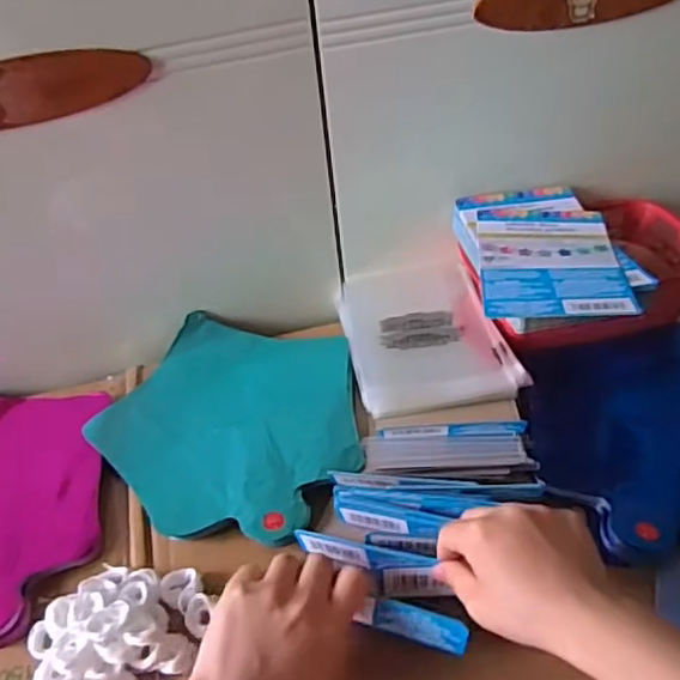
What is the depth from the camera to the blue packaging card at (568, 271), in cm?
60.2
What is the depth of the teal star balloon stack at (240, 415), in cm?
61.9
